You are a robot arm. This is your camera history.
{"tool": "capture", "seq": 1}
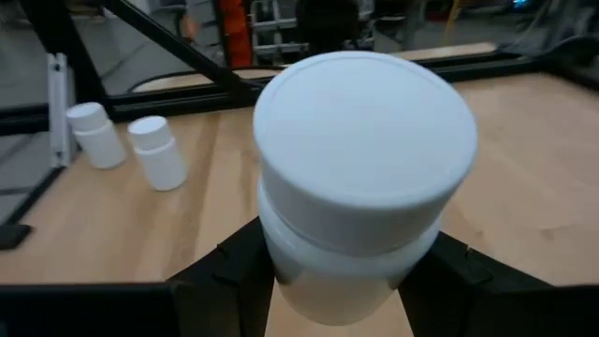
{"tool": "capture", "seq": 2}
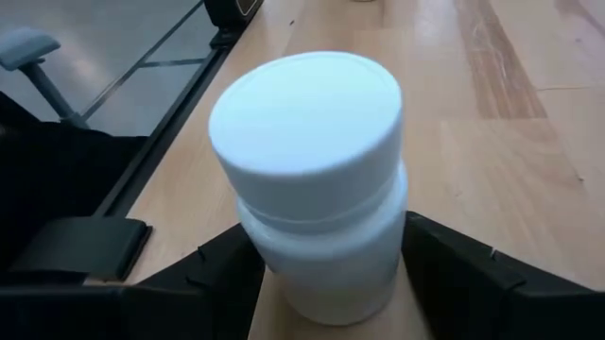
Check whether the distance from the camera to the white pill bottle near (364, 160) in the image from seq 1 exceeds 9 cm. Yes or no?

no

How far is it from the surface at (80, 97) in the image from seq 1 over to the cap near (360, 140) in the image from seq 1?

50.0 cm

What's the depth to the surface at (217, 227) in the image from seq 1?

27.5 cm

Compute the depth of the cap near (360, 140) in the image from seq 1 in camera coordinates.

5.4 cm

